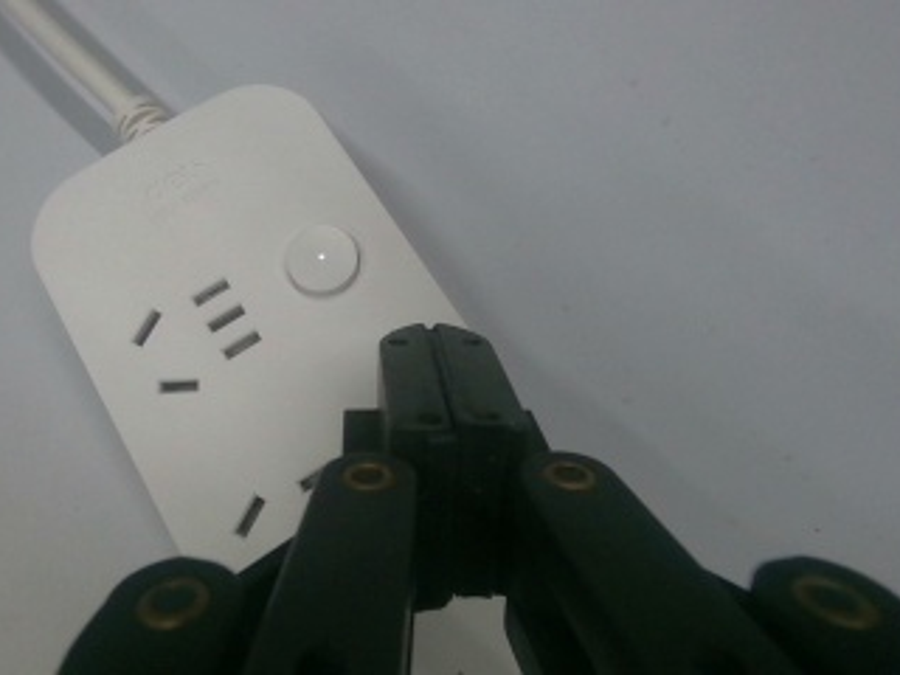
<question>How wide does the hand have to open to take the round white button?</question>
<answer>1.4 cm</answer>
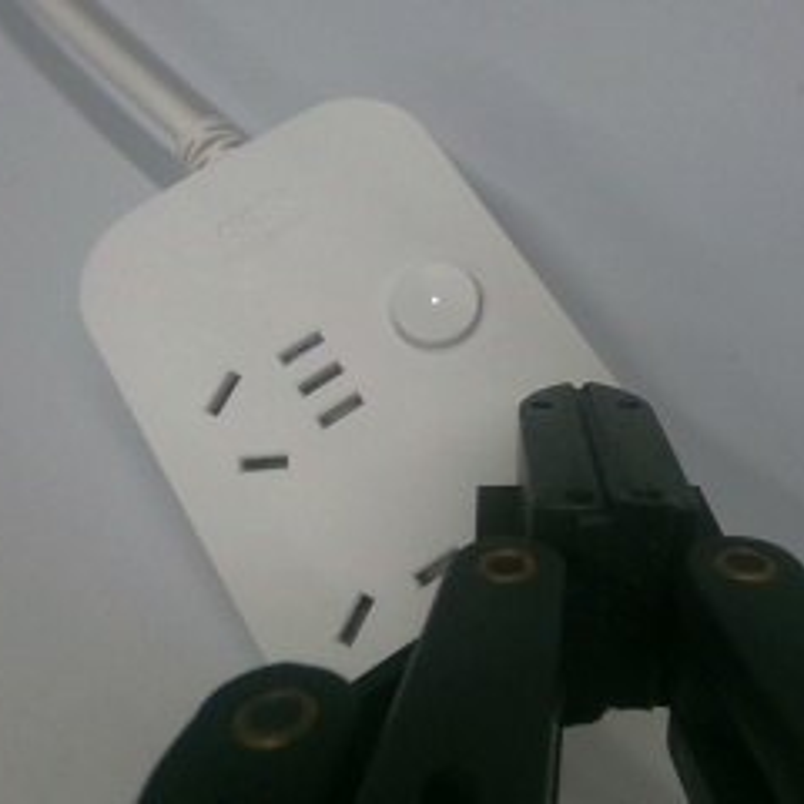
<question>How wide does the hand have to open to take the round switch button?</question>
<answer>1.5 cm</answer>
